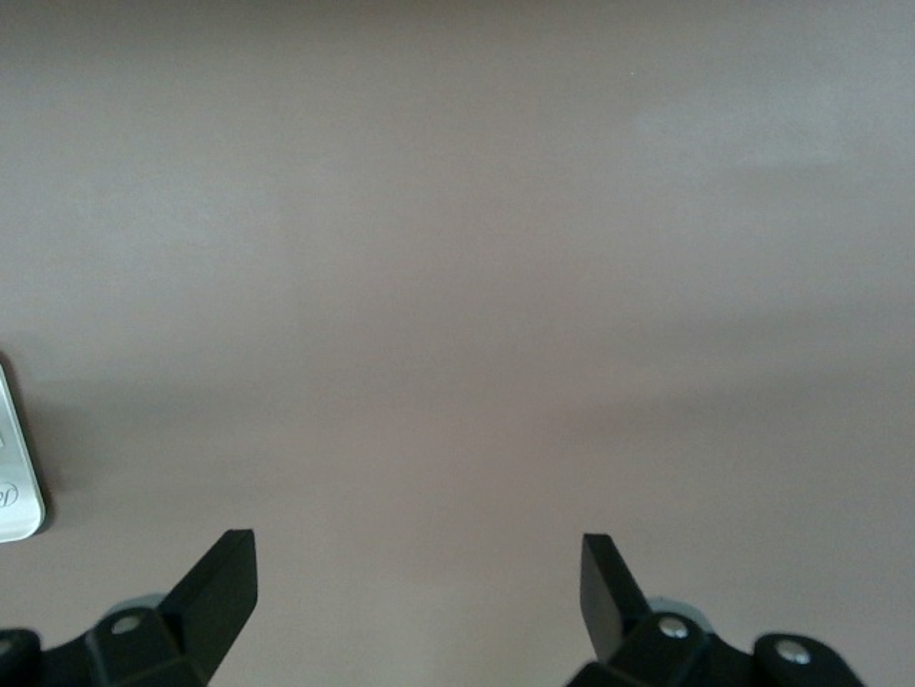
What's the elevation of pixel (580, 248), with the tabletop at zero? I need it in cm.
0.0
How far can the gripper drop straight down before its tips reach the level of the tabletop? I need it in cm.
41.3
